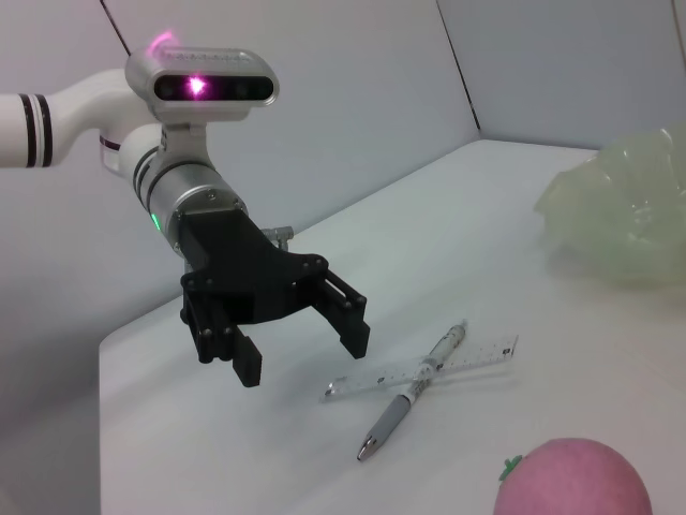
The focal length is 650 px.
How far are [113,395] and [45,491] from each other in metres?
0.31

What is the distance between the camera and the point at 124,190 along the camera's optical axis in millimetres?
819

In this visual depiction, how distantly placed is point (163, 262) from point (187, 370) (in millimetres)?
249

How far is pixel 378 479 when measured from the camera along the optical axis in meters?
0.40

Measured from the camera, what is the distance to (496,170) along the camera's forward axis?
2.682ft

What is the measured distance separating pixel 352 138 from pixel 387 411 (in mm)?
548

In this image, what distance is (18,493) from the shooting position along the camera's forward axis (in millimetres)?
857

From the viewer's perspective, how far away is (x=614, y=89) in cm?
66.7

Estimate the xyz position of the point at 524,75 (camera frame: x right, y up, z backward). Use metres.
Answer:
(0.212, 0.223, -0.796)

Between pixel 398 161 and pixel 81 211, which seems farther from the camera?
pixel 398 161

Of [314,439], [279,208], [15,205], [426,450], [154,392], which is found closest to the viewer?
[426,450]

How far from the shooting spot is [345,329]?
1.300 ft

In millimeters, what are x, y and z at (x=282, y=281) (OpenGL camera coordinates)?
(-40, -14, -387)

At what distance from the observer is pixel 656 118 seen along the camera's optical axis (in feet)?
2.08

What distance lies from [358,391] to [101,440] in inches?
10.15

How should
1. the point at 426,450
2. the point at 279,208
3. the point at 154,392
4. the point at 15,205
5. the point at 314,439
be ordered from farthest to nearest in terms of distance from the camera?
the point at 279,208
the point at 15,205
the point at 154,392
the point at 314,439
the point at 426,450

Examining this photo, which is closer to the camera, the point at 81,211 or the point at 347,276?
the point at 347,276

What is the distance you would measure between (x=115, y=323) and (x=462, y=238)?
0.47 meters

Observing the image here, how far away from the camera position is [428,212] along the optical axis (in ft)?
2.55

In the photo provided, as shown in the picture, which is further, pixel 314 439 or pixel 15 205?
pixel 15 205

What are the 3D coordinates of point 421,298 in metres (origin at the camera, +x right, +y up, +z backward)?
(0.065, -0.036, -0.589)

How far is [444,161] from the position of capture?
94.0 cm

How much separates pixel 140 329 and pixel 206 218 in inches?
16.86
